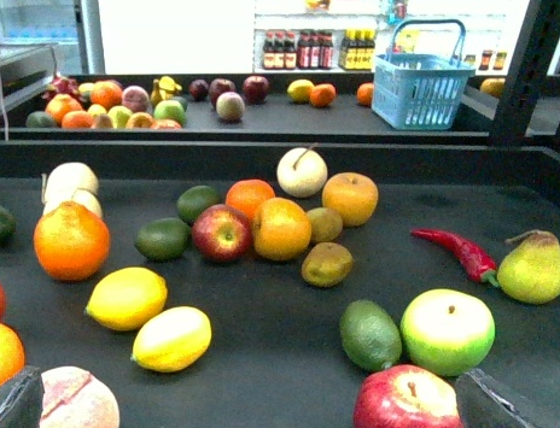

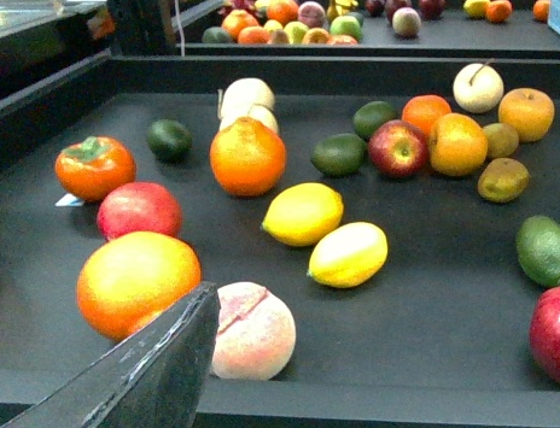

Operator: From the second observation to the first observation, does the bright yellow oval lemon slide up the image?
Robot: No.
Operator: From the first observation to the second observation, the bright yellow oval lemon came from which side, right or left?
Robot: Left.
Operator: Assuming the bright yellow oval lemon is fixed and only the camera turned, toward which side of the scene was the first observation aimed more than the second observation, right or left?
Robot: Right.
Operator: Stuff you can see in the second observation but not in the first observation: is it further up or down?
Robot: Down.
